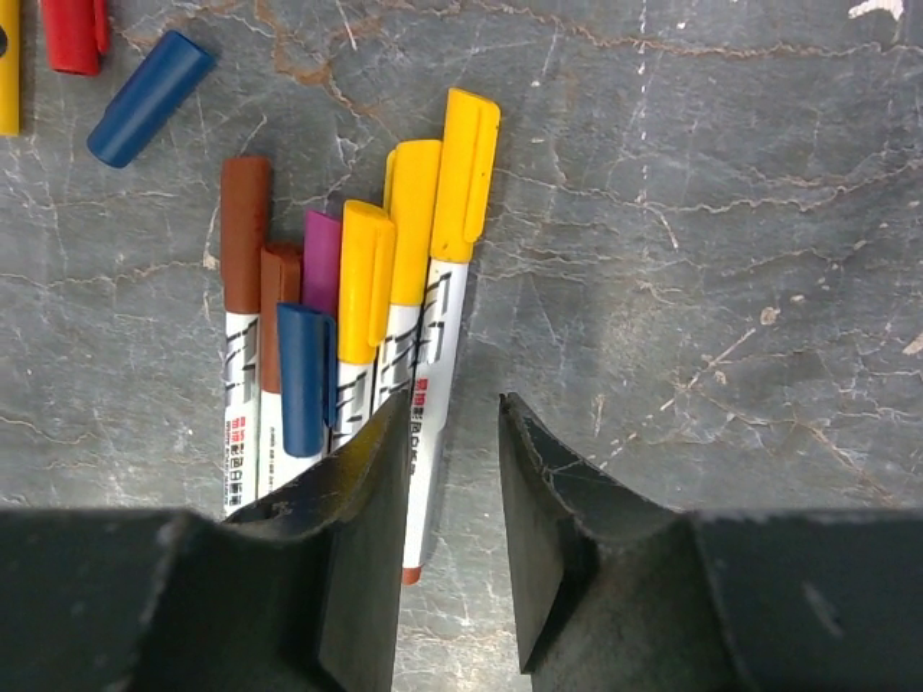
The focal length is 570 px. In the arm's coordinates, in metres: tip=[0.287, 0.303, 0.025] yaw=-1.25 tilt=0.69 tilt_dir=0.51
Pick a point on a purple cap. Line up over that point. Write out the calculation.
Purple cap: pixel (322, 229)
Going straight down, the gripper lands at: (461, 396)
Offset right in the picture ≈ -0.035 m
Offset up in the picture ≈ 0.047 m
Picture right, in the arm's axes = (cos(yaw), sin(yaw)) = (cos(-1.25), sin(-1.25)) = (0.315, -0.949)
Picture up, in the arm's axes = (-sin(yaw), cos(yaw)) = (0.949, 0.315)
Move = offset right × picture right + offset up × picture up = -0.035 × (0.315, -0.949) + 0.047 × (0.949, 0.315) = (0.034, 0.048) m
Target = tip + move = (0.287, 0.303) + (0.034, 0.048) = (0.321, 0.351) m
Length of the move = √(0.034² + 0.048²) = 0.059 m
Lined up already (within 0.02 m)? 0.059 ≥ 0.02, so no
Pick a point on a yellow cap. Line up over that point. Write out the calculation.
Yellow cap: pixel (367, 260)
Going straight down, the gripper lands at: (461, 396)
Offset right in the picture ≈ -0.022 m
Offset up in the picture ≈ 0.039 m
Picture right, in the arm's axes = (cos(yaw), sin(yaw)) = (cos(-1.25), sin(-1.25)) = (0.315, -0.949)
Picture up, in the arm's axes = (-sin(yaw), cos(yaw)) = (0.949, 0.315)
Move = offset right × picture right + offset up × picture up = -0.022 × (0.315, -0.949) + 0.039 × (0.949, 0.315) = (0.030, 0.033) m
Target = tip + move = (0.287, 0.303) + (0.030, 0.033) = (0.317, 0.336) m
Length of the move = √(0.030² + 0.033²) = 0.045 m
Lined up already (within 0.02 m)? 0.045 ≥ 0.02, so no
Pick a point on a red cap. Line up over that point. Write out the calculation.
Red cap: pixel (88, 32)
Going straight down, the gripper lands at: (461, 396)
Offset right in the picture ≈ -0.097 m
Offset up in the picture ≈ 0.098 m
Picture right, in the arm's axes = (cos(yaw), sin(yaw)) = (cos(-1.25), sin(-1.25)) = (0.315, -0.949)
Picture up, in the arm's axes = (-sin(yaw), cos(yaw)) = (0.949, 0.315)
Move = offset right × picture right + offset up × picture up = -0.097 × (0.315, -0.949) + 0.098 × (0.949, 0.315) = (0.062, 0.123) m
Target = tip + move = (0.287, 0.303) + (0.062, 0.123) = (0.349, 0.426) m
Length of the move = √(0.062² + 0.123²) = 0.138 m
Lined up already (within 0.02 m)? 0.138 ≥ 0.02, so no
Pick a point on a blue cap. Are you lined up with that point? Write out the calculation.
Blue cap: pixel (175, 68)
Going straight down, the gripper lands at: (461, 396)
Offset right in the picture ≈ -0.071 m
Offset up in the picture ≈ 0.087 m
Picture right, in the arm's axes = (cos(yaw), sin(yaw)) = (cos(-1.25), sin(-1.25)) = (0.315, -0.949)
Picture up, in the arm's axes = (-sin(yaw), cos(yaw)) = (0.949, 0.315)
Move = offset right × picture right + offset up × picture up = -0.071 × (0.315, -0.949) + 0.087 × (0.949, 0.315) = (0.060, 0.095) m
Target = tip + move = (0.287, 0.303) + (0.060, 0.095) = (0.347, 0.398) m
Length of the move = √(0.060² + 0.095²) = 0.112 m
Lined up (within 0.02 m)? 0.112 ≥ 0.02, so no
